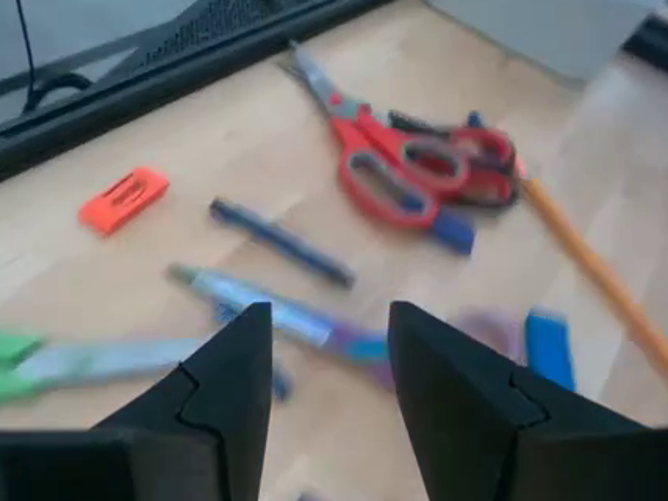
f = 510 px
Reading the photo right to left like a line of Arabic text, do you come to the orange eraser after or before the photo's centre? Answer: After
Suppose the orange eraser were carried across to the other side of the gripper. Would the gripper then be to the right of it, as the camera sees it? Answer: No
